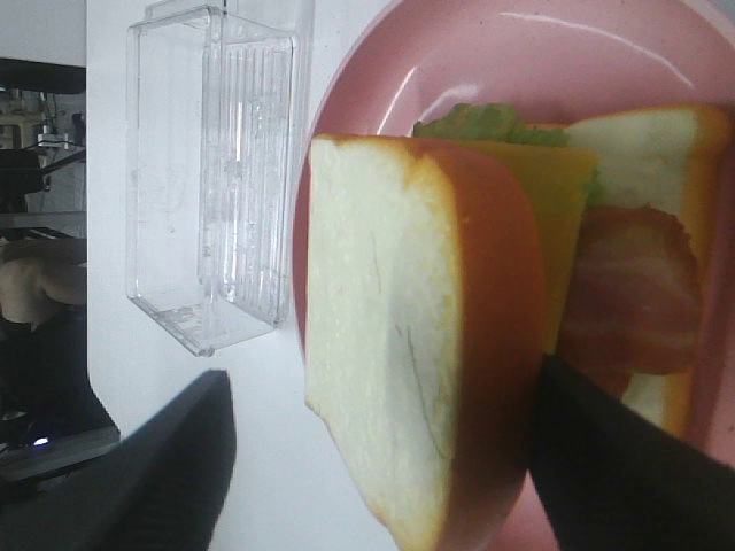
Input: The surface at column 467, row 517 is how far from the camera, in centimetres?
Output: 10.7
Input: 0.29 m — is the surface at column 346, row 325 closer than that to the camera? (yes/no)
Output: Yes
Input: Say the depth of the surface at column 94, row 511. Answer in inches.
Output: 2.8
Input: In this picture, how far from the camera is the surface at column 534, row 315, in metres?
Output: 0.105
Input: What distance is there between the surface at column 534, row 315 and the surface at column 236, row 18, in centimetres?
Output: 25.0
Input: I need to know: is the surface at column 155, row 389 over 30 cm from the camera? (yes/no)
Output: Yes
